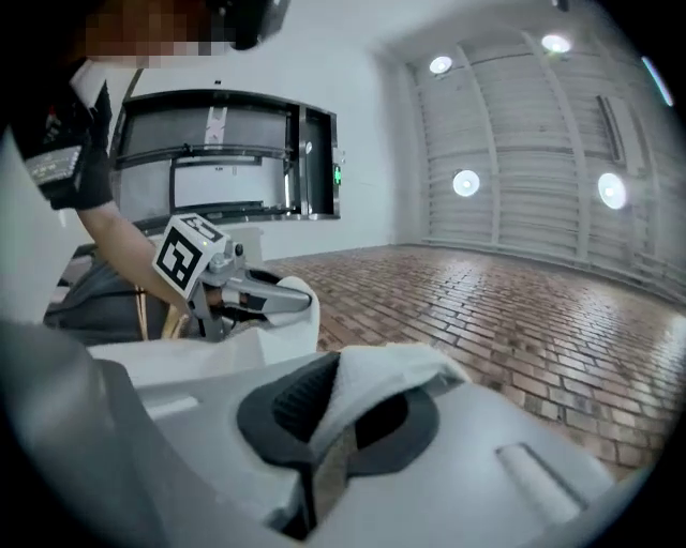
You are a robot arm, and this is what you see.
The point at (341, 229) — depth in meters? Roughly is fine. Leave out the unit. 2.6
At what distance from the camera does the point at (393, 152) appear in meters? Roughly is fine. Leave out the unit. 3.0
Let me check the distance from the point at (453, 360) to the point at (364, 207). [meters] Roughly is fine. Leave out the unit. 2.8
Tell me how far into the scene the point at (390, 216) sits, measured from the camera. [meters] Roughly is fine. Leave out the unit. 3.2
Let me know the depth of the point at (364, 207). [meters] Roughly is fine. Leave out the unit. 2.8
does the camera sit more than 5 metres from the point at (459, 165) No
How far away does the point at (453, 360) sit from the point where this was shot in meters? Roughly is fine. Leave out the unit. 0.4
Let me know the depth of the point at (471, 216). [meters] Roughly is fine. Leave out the unit. 2.7
